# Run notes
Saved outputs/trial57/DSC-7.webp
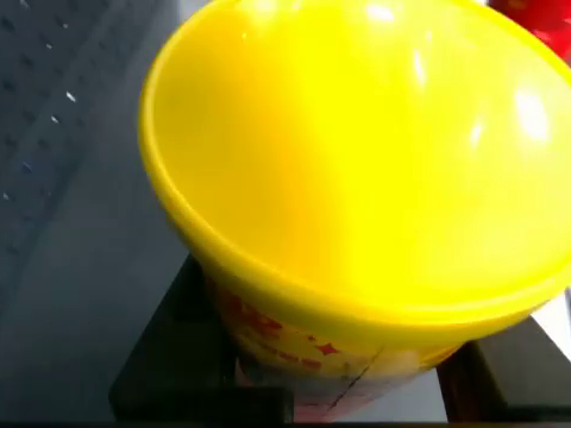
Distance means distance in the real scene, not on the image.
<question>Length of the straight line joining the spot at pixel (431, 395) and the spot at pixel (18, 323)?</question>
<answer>25.7 cm</answer>
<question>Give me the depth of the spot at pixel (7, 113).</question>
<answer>25.2 cm</answer>
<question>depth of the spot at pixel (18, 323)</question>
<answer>24.9 cm</answer>
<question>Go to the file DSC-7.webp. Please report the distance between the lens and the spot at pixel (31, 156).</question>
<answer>27.4 cm</answer>
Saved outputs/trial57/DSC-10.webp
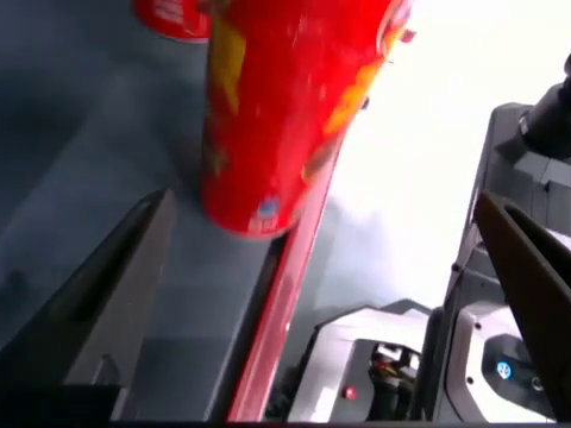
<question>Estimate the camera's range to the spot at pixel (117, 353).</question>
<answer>8.7 cm</answer>
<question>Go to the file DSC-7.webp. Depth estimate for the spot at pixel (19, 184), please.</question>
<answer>26.4 cm</answer>
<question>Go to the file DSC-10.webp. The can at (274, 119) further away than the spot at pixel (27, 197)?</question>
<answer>No</answer>
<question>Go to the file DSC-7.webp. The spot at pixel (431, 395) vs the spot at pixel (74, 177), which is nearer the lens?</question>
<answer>The spot at pixel (431, 395)</answer>
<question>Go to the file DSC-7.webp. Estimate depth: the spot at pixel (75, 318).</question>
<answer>25.2 cm</answer>
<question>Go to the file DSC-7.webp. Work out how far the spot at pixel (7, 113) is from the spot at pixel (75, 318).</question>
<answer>13.6 cm</answer>
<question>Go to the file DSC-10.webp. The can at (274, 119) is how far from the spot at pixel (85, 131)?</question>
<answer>16.0 cm</answer>
